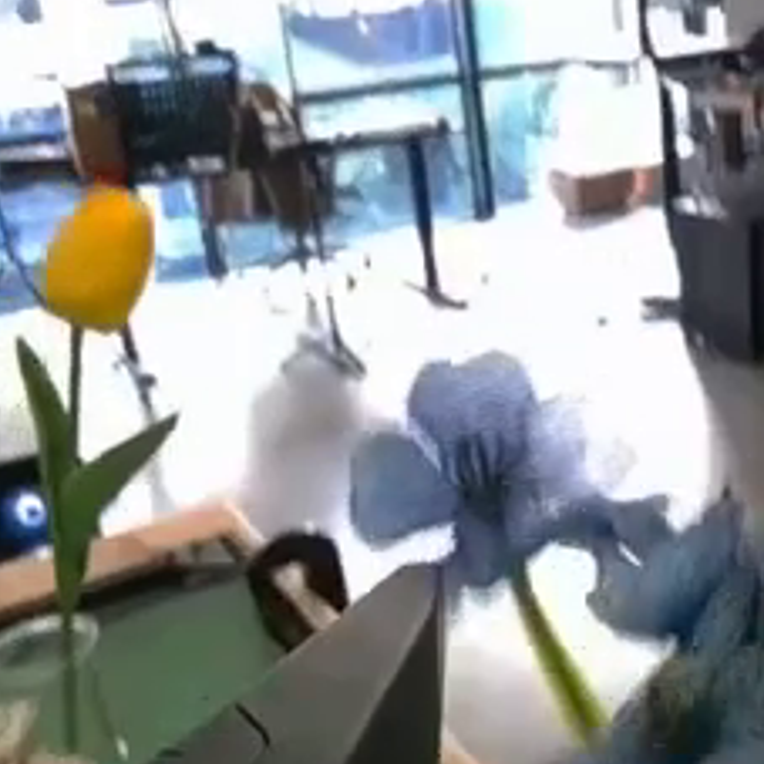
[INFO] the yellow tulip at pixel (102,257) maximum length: 0.045 m
